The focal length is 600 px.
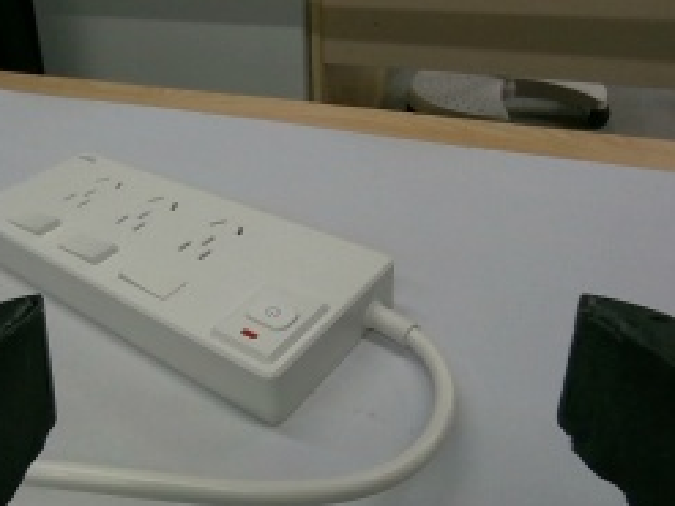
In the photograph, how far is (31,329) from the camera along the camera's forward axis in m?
0.081

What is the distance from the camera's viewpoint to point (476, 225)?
326mm

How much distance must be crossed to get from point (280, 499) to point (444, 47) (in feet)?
4.587

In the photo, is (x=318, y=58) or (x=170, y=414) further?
(x=318, y=58)

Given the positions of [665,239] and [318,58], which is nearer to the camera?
[665,239]

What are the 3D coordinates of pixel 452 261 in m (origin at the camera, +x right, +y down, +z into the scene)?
(0.054, 0.004, 0.299)

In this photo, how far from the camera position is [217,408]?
0.712 feet

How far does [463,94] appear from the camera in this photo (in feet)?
6.268

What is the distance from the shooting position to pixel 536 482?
0.642 ft

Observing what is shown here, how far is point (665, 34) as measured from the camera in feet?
4.232

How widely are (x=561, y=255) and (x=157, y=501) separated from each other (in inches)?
8.60

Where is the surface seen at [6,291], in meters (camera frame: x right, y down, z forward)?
(-0.165, 0.019, 0.276)

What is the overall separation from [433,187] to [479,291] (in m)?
0.099

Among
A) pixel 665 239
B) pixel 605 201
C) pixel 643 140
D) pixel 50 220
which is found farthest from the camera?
pixel 643 140

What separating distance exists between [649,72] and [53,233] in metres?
1.358

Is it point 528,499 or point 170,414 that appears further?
point 170,414

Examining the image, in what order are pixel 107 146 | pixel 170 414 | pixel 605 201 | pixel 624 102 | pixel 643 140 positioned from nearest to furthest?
1. pixel 170 414
2. pixel 605 201
3. pixel 107 146
4. pixel 643 140
5. pixel 624 102

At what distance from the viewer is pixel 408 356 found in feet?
0.799

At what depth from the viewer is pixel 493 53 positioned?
1.405m

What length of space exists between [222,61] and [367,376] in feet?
4.869

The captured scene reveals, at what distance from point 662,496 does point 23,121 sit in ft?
1.639

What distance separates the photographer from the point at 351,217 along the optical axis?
334 millimetres

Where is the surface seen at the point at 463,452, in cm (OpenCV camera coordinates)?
(4.2, 6.7, 20.5)
